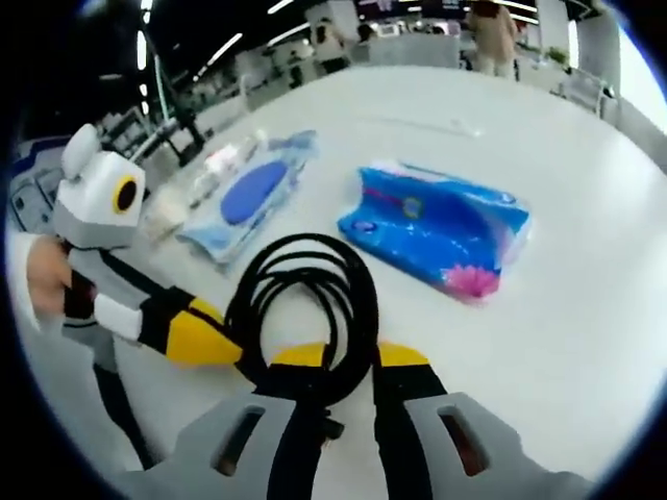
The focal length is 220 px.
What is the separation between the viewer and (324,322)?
14.1cm

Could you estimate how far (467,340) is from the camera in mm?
110

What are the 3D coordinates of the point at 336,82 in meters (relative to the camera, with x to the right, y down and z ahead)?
(-0.034, -0.557, 0.615)

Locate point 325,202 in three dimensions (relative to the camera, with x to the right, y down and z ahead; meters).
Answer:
(-0.020, -0.041, 0.214)

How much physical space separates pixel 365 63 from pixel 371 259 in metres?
2.95

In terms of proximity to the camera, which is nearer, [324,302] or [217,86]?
[324,302]

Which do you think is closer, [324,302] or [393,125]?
[324,302]

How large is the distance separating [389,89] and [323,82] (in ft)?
1.27

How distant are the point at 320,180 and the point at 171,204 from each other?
0.23m

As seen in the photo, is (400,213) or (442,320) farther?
(400,213)

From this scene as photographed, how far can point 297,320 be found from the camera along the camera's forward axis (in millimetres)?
146

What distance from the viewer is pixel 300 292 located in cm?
15.9

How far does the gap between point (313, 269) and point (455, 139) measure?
0.790 ft

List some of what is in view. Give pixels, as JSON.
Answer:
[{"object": "black cable coil", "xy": [307, 302]}]

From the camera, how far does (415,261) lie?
0.469 feet

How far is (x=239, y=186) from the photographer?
264mm

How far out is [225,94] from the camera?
3.25 metres

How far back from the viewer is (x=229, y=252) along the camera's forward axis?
189 mm
